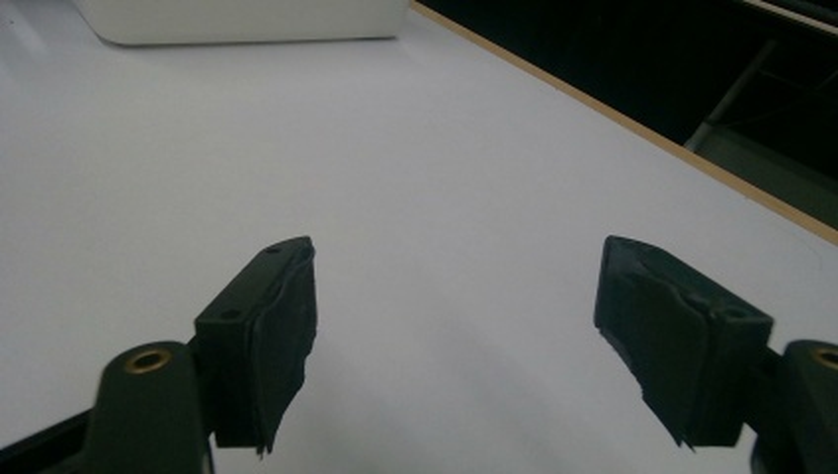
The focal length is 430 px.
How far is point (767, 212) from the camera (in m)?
0.349
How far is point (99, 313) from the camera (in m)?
0.150
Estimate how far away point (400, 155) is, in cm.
27.6
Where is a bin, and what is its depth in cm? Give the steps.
Pixel: (248, 20)
Edges: (87, 22), (402, 22)
Size in pixels = 402 - 87 = 315 px
Real size ~ 25.3 cm
Depth = focal length * real size / size in pixels = 430 * 25.3 / 315 = 34.5 cm
